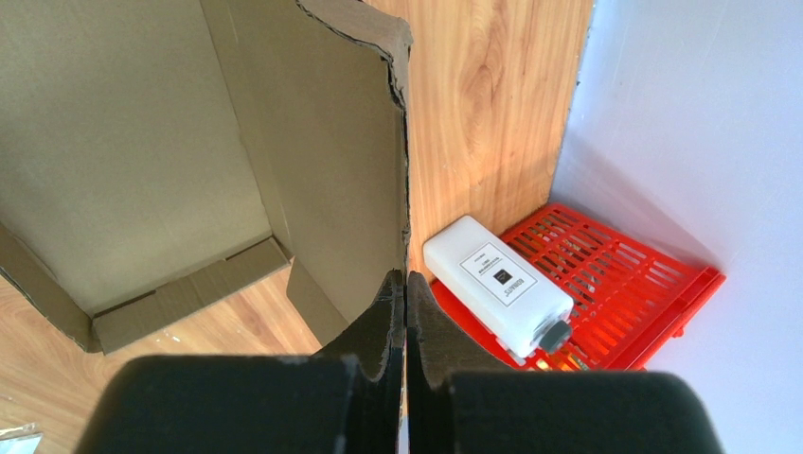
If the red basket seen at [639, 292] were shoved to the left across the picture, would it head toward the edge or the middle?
the middle
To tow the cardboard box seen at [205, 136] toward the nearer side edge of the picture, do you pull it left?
yes
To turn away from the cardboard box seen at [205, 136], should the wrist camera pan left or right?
right
